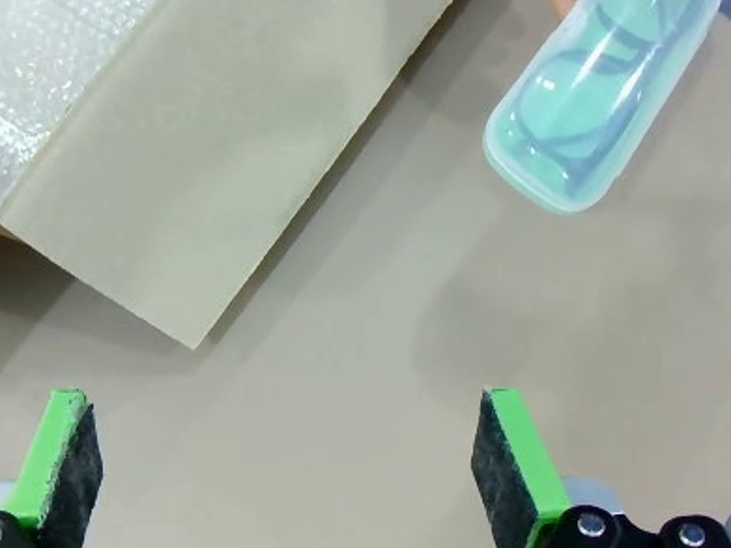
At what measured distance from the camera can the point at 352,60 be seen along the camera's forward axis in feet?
1.163

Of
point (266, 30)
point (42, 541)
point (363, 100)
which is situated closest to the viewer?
point (42, 541)

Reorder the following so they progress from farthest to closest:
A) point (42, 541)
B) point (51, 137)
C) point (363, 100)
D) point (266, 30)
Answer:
1. point (363, 100)
2. point (266, 30)
3. point (51, 137)
4. point (42, 541)

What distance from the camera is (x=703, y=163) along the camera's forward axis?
39.9 cm

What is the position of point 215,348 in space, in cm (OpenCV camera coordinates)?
(-8.4, 4.3, 37.3)

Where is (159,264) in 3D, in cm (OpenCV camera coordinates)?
(-10.3, -0.4, 32.8)

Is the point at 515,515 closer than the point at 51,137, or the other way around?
the point at 515,515

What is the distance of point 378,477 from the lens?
36.8 centimetres

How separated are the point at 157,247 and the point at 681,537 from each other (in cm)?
28.4

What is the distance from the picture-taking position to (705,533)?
92mm

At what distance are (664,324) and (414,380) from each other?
158mm

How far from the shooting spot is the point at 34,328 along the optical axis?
37.0 cm

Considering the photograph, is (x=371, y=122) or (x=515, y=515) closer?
(x=515, y=515)

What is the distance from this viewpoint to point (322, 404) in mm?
372

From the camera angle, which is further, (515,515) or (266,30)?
(266,30)

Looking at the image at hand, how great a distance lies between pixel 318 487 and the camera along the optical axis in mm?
366

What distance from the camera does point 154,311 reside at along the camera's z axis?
0.332 m

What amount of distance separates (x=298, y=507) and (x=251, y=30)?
258mm

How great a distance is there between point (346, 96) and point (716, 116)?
0.251 m

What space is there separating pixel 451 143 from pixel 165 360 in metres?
0.209

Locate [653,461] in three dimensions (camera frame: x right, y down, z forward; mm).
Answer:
(175, 115, 375)

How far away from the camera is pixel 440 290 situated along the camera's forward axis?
38.2 cm

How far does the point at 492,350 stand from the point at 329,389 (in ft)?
0.310
